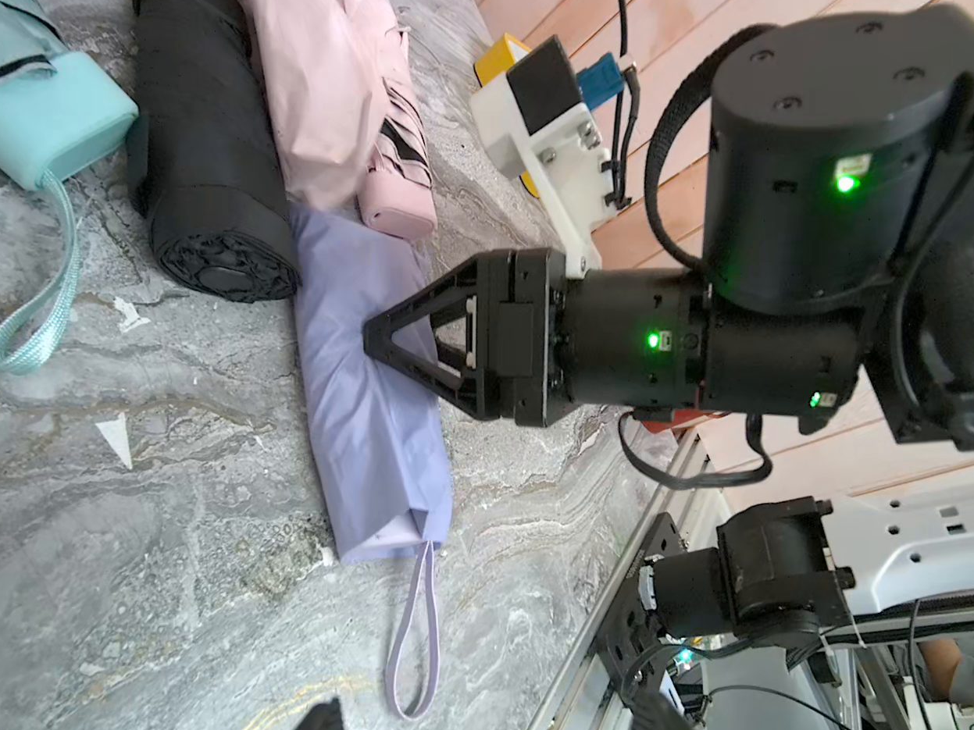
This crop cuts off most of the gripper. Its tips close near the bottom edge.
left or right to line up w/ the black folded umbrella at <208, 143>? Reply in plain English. With the gripper as reference, the black folded umbrella at <208, 143> sits to the left.
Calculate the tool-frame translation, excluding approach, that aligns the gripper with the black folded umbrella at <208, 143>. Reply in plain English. The sideways and vertical offset from the gripper's axis to the black folded umbrella at <208, 143> is 11.6 centimetres to the left and 8.6 centimetres up.
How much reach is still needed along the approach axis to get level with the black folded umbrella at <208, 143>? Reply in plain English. The axial distance from the jaws to the black folded umbrella at <208, 143> is 18.1 centimetres.
